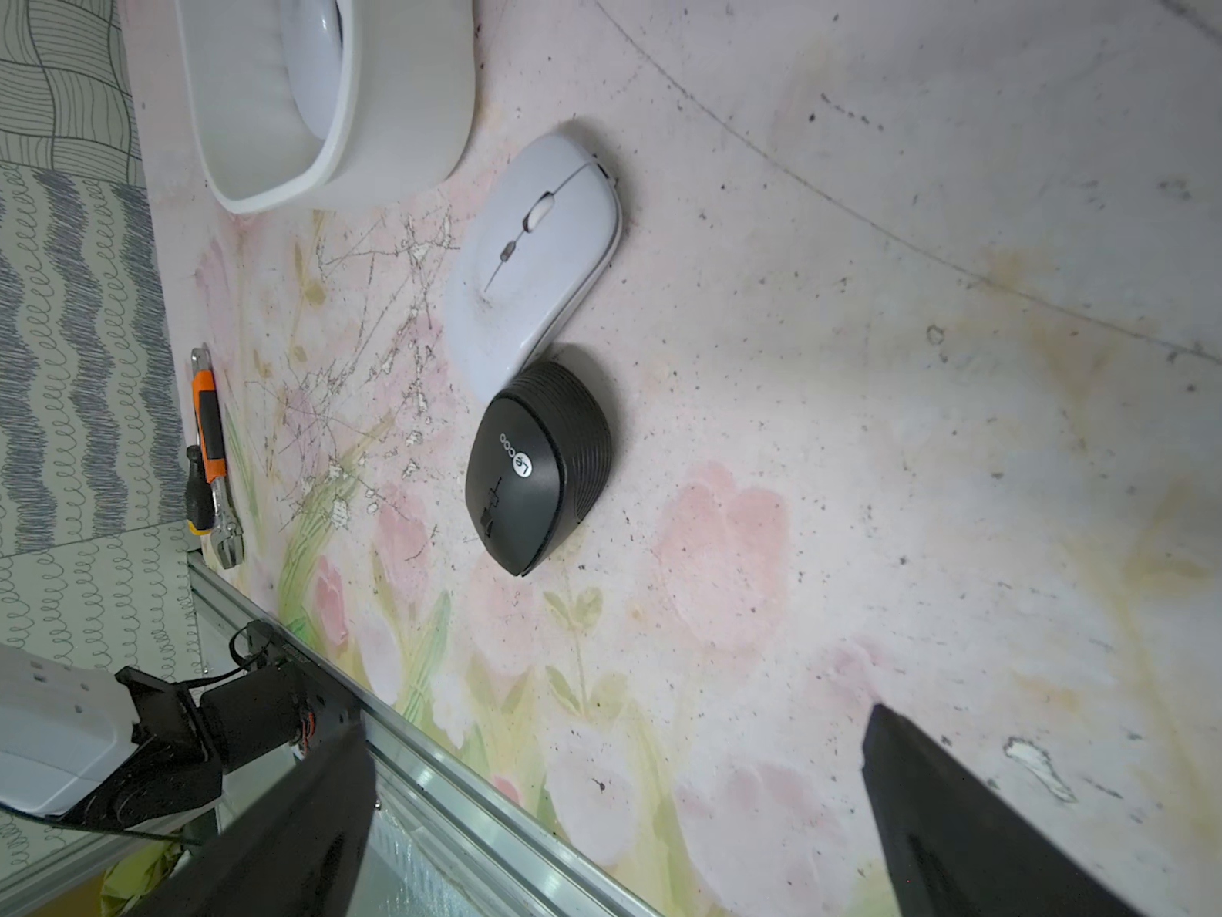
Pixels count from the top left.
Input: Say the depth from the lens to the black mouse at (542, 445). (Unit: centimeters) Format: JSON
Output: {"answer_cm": 19.9}
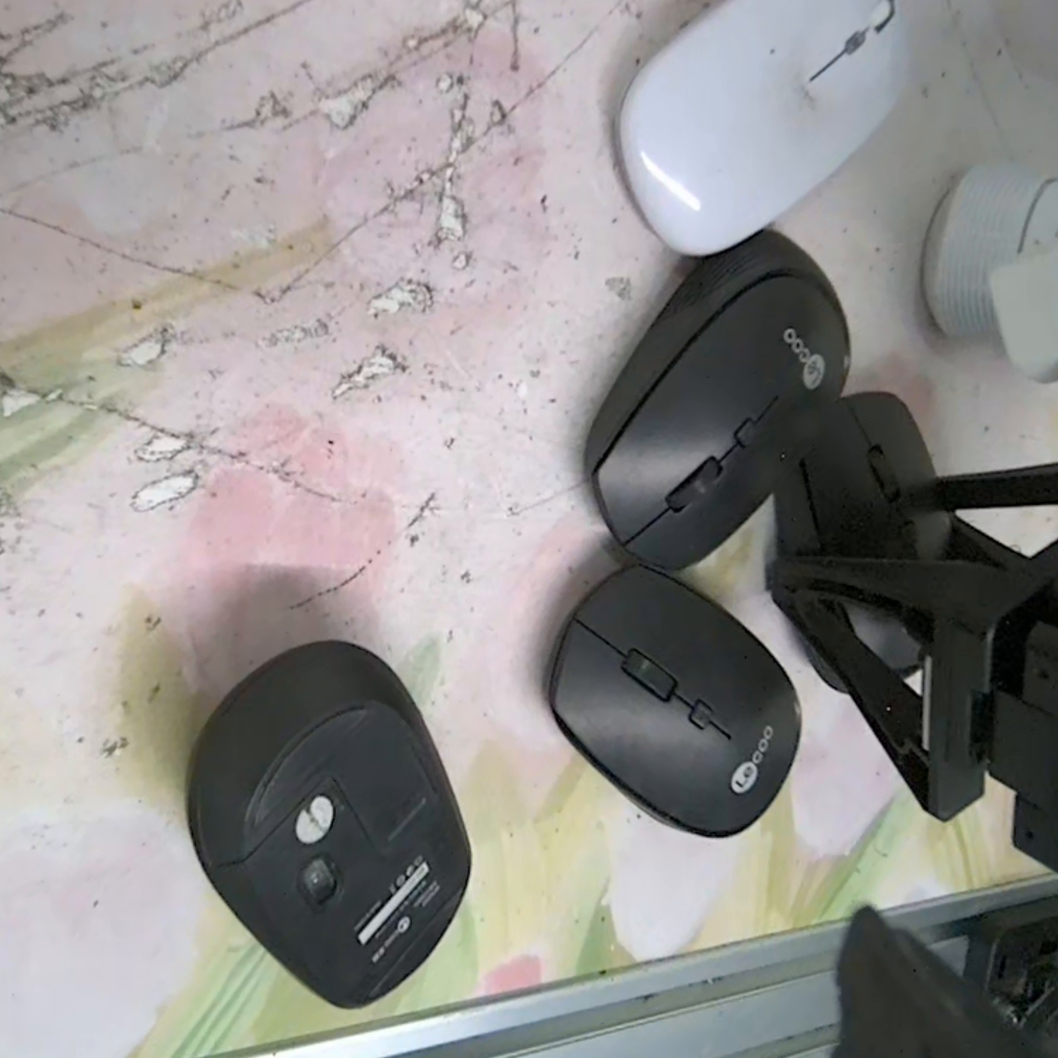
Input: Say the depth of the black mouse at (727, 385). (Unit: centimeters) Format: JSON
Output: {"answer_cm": 25.8}
